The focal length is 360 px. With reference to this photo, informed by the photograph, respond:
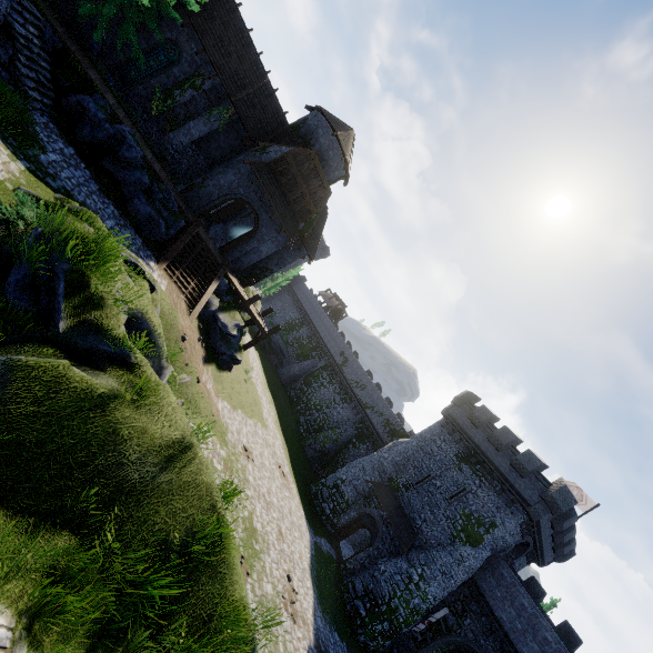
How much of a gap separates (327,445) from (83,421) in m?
34.7

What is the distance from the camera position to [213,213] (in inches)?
1335

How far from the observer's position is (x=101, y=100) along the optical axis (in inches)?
660

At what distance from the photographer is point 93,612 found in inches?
181

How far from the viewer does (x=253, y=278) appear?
29.7 metres

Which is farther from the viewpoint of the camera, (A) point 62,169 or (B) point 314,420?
(B) point 314,420

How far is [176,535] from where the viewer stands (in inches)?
235

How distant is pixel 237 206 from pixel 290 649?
105 ft

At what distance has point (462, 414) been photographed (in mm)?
31448

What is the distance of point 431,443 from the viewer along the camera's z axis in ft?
102

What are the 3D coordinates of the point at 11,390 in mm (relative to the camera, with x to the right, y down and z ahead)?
(-4107, 830, 4707)

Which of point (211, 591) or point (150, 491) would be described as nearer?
point (150, 491)

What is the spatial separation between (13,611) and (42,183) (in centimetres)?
1201

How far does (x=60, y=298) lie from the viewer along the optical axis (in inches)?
249

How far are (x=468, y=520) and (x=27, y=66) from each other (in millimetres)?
34464

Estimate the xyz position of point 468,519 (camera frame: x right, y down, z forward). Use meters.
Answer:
(10.32, 14.02, 25.83)

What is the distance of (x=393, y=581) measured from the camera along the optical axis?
24286 millimetres

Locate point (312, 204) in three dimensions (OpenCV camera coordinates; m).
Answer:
(-0.99, -8.65, 25.18)

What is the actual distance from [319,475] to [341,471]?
6244mm

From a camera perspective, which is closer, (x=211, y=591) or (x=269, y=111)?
(x=211, y=591)

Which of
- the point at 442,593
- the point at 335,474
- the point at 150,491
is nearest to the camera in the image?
the point at 150,491

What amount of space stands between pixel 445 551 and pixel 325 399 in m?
22.3

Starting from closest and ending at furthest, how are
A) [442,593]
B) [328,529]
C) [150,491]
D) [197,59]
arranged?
[150,491], [197,59], [442,593], [328,529]
